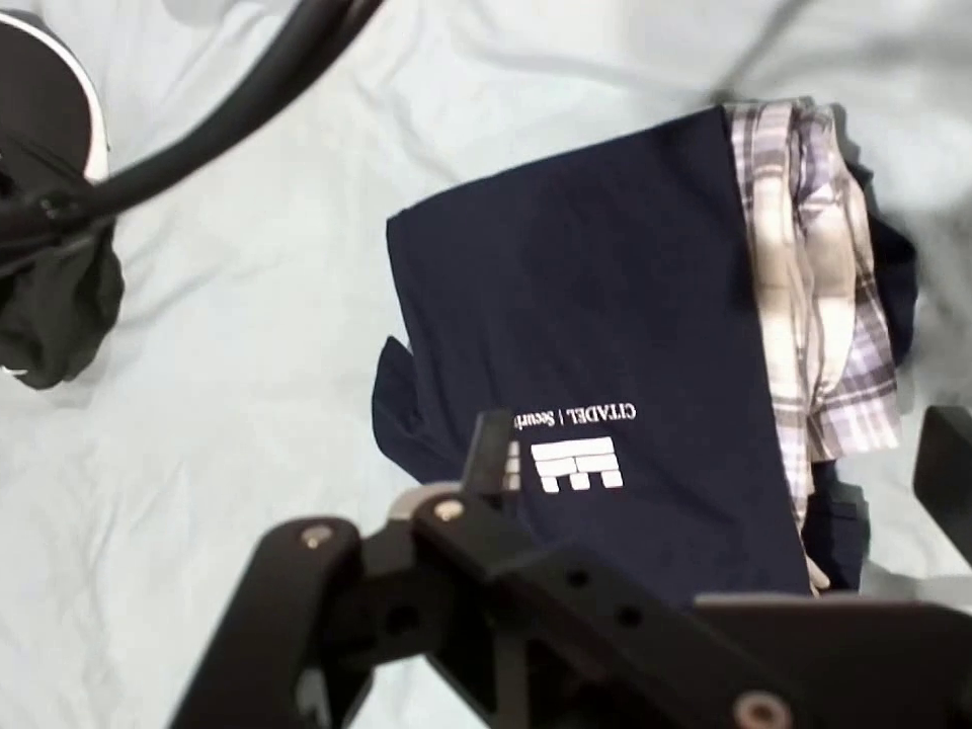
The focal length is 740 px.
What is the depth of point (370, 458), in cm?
53.4
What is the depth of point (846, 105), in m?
0.387
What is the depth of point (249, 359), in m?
0.561
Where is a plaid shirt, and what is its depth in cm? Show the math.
Pixel: (829, 274)
Edges: (788, 100), (844, 455)
Size in pixels = √((844 − 788)² + (455 − 100)²) = 359 px
True size ≈ 17.7 cm
Distance = focal length × true size / size in pixels = 740 × 17.7 / 359 = 36.5 cm
